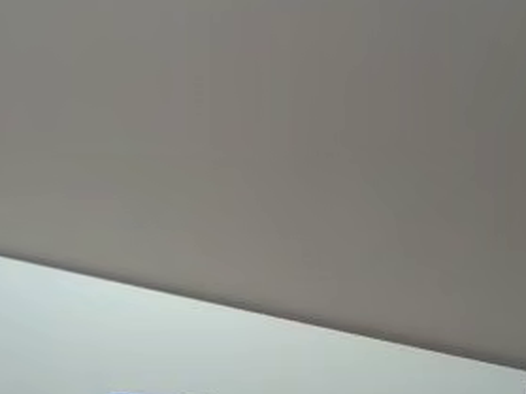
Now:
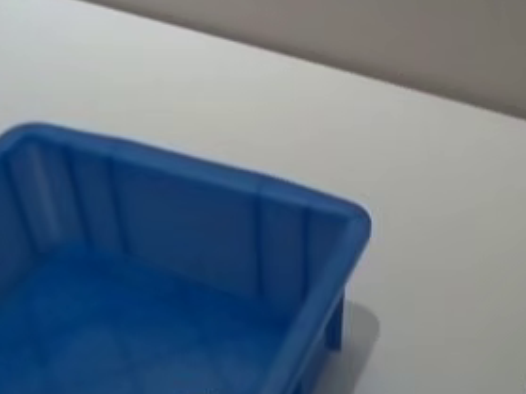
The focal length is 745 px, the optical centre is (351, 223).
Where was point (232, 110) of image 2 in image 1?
[266, 374]
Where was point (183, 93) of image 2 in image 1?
[223, 361]
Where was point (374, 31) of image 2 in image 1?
[381, 301]
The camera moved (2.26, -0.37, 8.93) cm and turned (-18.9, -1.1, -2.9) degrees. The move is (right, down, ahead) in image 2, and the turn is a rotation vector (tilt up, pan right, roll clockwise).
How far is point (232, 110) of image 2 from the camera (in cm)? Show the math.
Match in image 1: (266, 374)
Lens distortion: small
Corrected for the turn = (266, 374) rotated by (18.9, 1.1, 2.9) degrees = (280, 122)
Disparity in x = 280 - 232 = 48 px
Pixels from centre = 280 - 351 = -71 px
Depth = (focal length · move right - pixels from centre · move ahead) / disparity = (745 · 2.26 - (-71) · 8.93) / 48 = (1683.7 - (-634.03)) / 48 = 2317.73 / 48 = 48.3 cm
